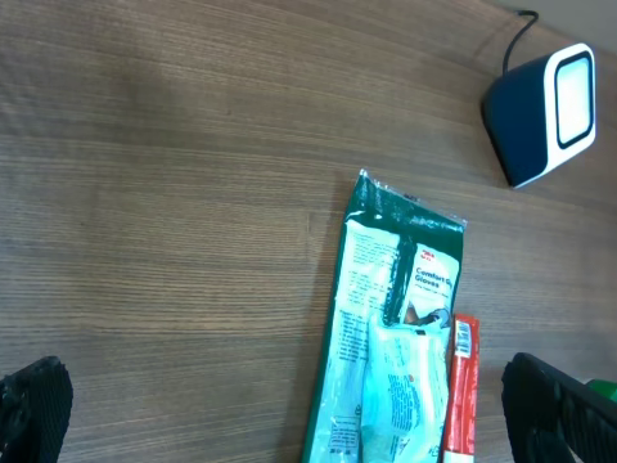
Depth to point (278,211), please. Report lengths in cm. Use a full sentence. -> Seen from the camera, point (278,211) lies at a depth of 34.1 cm.
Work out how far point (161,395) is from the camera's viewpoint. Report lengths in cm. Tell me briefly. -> The depth of point (161,395) is 28.1 cm.
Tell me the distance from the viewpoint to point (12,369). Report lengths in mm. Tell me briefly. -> The camera is separated from point (12,369) by 245 mm.
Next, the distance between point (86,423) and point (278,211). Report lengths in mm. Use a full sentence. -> The segment joining point (86,423) and point (278,211) has a length of 200 mm.
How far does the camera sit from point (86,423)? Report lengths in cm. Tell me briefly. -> The camera sees point (86,423) at a depth of 25.8 cm.
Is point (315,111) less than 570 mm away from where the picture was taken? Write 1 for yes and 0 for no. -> 1
